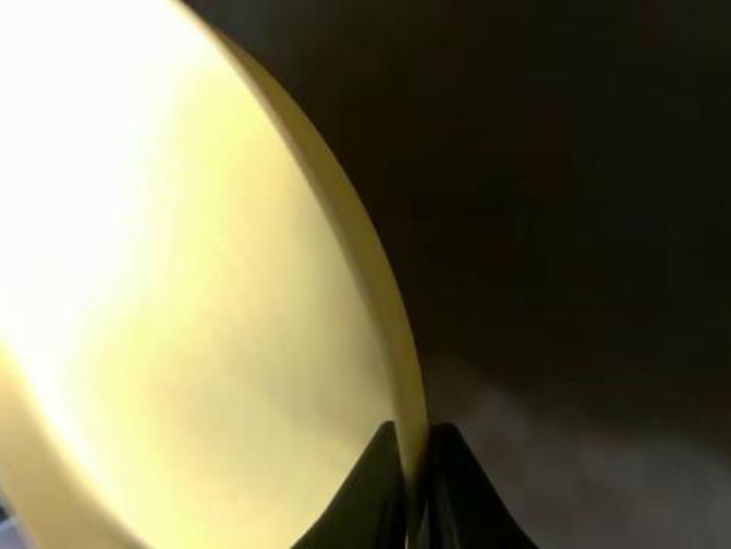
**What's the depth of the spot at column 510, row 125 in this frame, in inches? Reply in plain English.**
I'd estimate 3.4 in.

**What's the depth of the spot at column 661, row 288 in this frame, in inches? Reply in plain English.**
I'd estimate 3.0 in.

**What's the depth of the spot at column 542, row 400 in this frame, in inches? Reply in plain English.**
I'd estimate 3.9 in.

